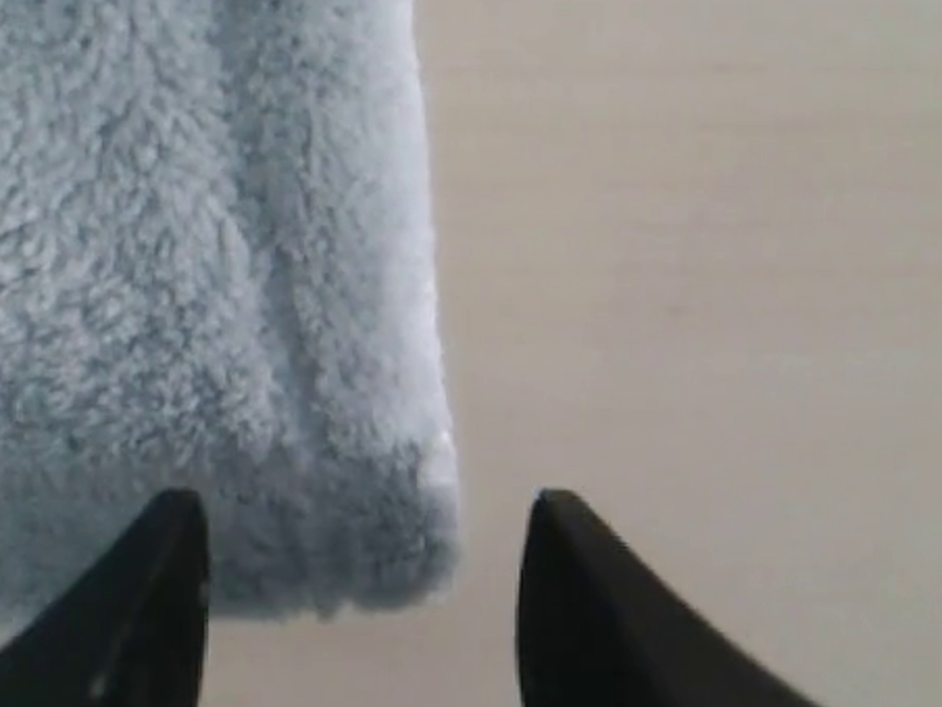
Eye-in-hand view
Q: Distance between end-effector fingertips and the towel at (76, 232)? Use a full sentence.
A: The towel at (76, 232) lies roughly 0.052 m from the fingertips.
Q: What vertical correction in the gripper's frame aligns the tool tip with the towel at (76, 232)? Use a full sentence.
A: The up/down move of the end effector in its own frame that lines it up with the towel at (76, 232) is 0.035 m up.
